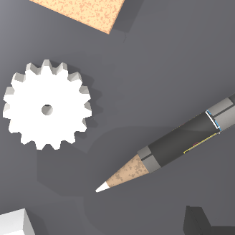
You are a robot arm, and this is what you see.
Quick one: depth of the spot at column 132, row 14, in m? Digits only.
0.245
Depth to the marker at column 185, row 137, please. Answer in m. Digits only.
0.261
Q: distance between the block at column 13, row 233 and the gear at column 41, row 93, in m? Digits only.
0.089
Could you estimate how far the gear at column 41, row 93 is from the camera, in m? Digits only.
0.238
